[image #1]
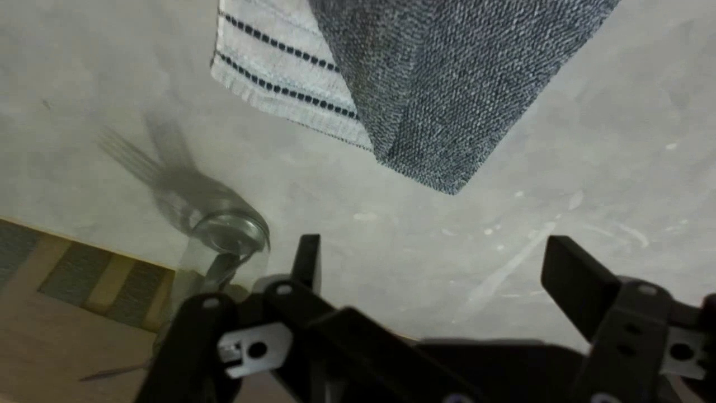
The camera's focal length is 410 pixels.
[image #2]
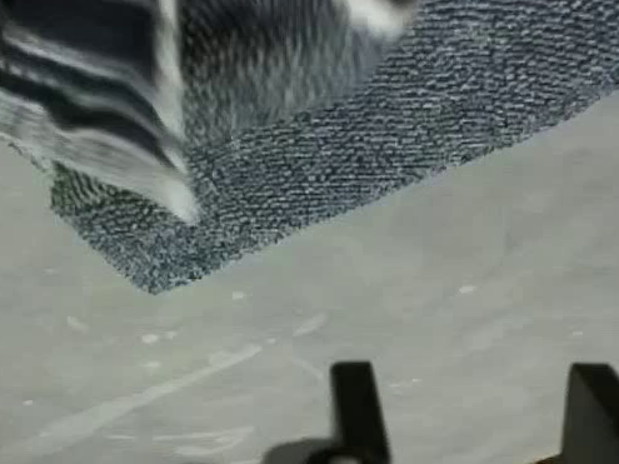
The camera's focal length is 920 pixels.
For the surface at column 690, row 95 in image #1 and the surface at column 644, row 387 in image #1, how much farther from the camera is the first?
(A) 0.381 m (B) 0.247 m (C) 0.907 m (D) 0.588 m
B
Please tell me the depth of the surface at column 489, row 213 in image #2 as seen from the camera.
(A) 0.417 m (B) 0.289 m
A
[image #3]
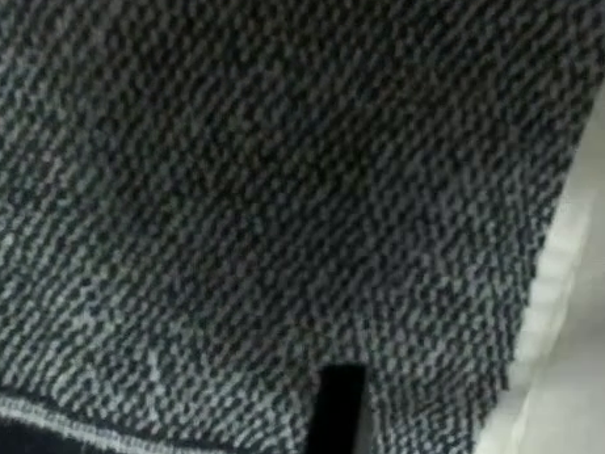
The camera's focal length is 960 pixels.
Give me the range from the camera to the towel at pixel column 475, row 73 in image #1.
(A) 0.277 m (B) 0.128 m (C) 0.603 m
A
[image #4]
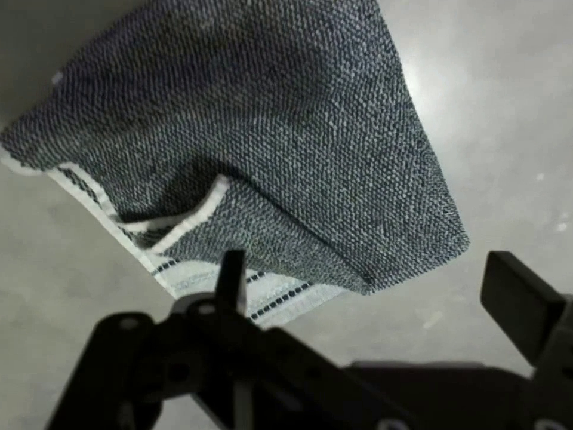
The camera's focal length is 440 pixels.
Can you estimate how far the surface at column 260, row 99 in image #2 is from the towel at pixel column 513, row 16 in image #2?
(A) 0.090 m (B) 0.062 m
A
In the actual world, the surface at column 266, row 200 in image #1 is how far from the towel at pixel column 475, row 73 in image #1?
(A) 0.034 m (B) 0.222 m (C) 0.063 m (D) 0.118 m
B
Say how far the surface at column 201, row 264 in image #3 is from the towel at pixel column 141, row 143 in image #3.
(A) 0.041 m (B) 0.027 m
B
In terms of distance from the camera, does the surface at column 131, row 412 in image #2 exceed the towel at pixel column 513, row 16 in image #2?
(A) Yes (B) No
A
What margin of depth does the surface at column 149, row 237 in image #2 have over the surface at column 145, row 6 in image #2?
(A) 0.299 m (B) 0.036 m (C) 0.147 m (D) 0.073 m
D
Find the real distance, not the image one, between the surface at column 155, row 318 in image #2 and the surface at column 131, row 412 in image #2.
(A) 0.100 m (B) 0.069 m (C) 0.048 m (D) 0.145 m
A
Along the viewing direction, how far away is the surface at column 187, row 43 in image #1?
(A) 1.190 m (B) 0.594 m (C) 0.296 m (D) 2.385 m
C
